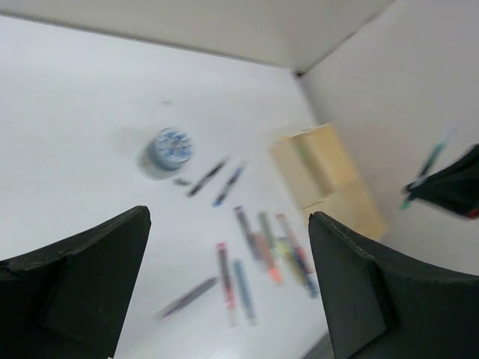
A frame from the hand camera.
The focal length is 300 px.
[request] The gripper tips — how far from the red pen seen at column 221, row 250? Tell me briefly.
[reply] My estimate: 15.6 inches.
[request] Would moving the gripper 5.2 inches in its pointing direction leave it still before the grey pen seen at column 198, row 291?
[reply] No.
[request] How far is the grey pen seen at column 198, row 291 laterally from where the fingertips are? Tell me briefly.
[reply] Approximately 2.4 inches left.
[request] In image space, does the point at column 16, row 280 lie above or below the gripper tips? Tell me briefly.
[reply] In the picture, the point at column 16, row 280 is below the gripper tips.
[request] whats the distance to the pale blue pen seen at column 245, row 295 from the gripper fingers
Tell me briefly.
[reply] Estimated at 16.5 inches.
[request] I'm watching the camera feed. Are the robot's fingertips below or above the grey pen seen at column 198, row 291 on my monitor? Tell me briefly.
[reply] The robot's fingertips appear above the grey pen seen at column 198, row 291 in the picture.
